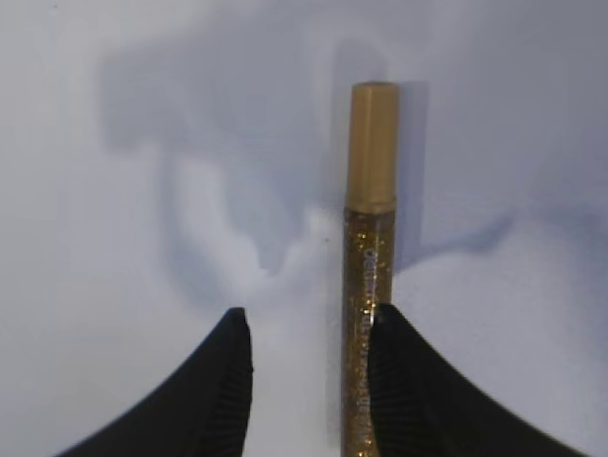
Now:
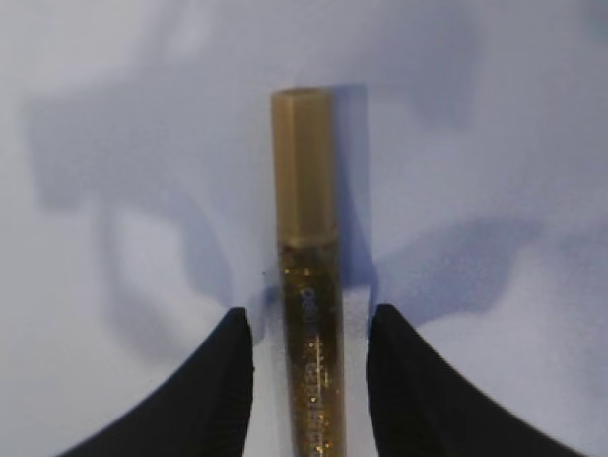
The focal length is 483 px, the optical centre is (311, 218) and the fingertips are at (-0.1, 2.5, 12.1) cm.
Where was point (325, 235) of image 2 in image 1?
[386, 205]
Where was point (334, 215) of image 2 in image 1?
[394, 190]
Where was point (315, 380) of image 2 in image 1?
[368, 327]
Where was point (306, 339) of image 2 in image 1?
[365, 293]
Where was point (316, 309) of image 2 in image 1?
[375, 268]
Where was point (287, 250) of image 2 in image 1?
[353, 215]
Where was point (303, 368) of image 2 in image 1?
[359, 320]
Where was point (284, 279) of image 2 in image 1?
[348, 241]
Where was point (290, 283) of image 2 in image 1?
[353, 244]
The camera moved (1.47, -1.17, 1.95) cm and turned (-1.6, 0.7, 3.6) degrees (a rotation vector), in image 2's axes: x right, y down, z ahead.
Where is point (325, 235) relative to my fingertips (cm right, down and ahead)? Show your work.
Same point in image 1: (386, 205)
Lens distortion: small
Corrected for the turn = (386, 205) rotated by (1.6, -0.7, -3.6) degrees = (379, 187)
Shift in x = 379 - 325 = 54 px
Pixels from centre = 379 - 311 = 68 px
Depth = (focal length · move right - pixels from centre · move ahead) / shift = (483 · 1.47 - 68 · 1.95) / 54 = (710.01 - 132.6) / 54 = 577.41 / 54 = 10.7 cm
Right of the camera = (x - centre x) · depth / focal length = (325 - 311) · 10.7 / 483 = 0.3 cm
Down from the camera = (y - centre y) · depth / focal length = (235 - 218) · 10.7 / 483 = 0.4 cm
From the fingertips = (right, down, depth) - fingertips = (0.3, 0.4, 10.7) - (-0.1, 2.5, 12.1) = (0.4, -2.1, -1.4) cm
Between the fingers? no
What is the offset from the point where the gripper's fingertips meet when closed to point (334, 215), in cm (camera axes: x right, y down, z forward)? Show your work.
Same point in image 1: (394, 190)
Lens distortion: small
Corrected for the turn = (394, 190) rotated by (1.6, -0.7, -3.6) degrees = (386, 172)
Shift in x = 386 - 334 = 52 px
Pixels from centre = 386 - 311 = 75 px
Depth = (focal length · move right - pixels from centre · move ahead) / shift = (483 · 1.47 - 75 · 1.95) / 52 = (710.01 - 146.25) / 52 = 563.76 / 52 = 10.8 cm
Right of the camera = (x - centre x) · depth / focal length = (334 - 311) · 10.8 / 483 = 0.5 cm
Down from the camera = (y - centre y) · depth / focal length = (215 - 218) · 10.8 / 483 = -0.1 cm
From the fingertips = (right, down, depth) - fingertips = (0.5, -0.1, 10.8) - (-0.1, 2.5, 12.1) = (0.6, -2.6, -1.3) cm
Between the fingers? no
